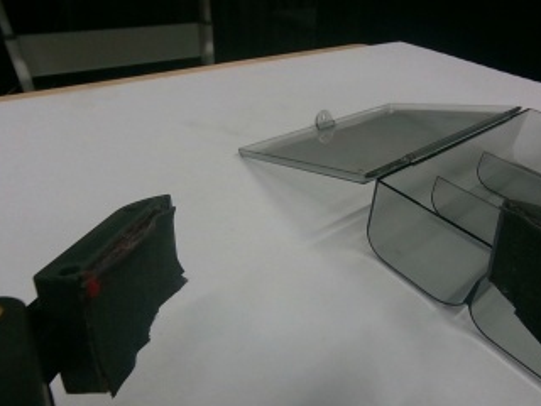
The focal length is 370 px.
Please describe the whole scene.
A clear, grey-tinted plastic container with rounded compartments sits on a white tabletop. Two dark gripper fingers with ragged edges reach in from the left and right sides. The background beyond the table is mostly dark.
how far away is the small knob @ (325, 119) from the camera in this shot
The scene depth at the small knob @ (325, 119) is 0.327 m.
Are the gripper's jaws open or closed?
They are open.
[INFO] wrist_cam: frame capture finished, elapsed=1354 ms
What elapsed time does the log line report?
1354 ms
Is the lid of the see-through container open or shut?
It is open.
